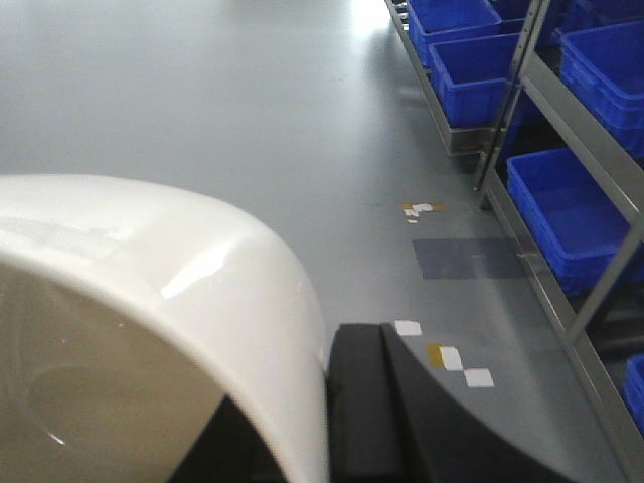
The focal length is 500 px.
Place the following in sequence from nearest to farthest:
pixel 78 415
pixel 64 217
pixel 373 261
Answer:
pixel 64 217
pixel 78 415
pixel 373 261

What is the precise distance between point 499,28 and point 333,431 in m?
2.072

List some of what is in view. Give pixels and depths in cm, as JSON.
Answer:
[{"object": "white bin", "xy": [151, 301], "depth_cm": 7.6}]

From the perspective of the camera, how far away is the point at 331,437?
8.6 centimetres

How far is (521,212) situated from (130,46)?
2101 mm

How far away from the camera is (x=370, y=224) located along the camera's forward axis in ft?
5.287

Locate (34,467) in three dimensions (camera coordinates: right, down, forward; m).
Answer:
(-0.089, 0.076, 0.155)

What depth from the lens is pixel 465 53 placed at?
1839 mm

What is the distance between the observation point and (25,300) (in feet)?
0.478

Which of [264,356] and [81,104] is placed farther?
[81,104]

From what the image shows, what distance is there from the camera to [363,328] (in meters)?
0.123

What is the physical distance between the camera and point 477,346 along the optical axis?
128.1 cm

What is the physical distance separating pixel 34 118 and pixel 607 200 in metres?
2.098

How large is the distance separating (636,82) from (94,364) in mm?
1240

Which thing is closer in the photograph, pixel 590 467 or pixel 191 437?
pixel 191 437

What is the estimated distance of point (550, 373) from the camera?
123.1 centimetres

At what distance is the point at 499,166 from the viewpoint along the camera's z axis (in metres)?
1.563

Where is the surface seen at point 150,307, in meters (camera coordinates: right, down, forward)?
(-0.025, 0.012, 0.075)
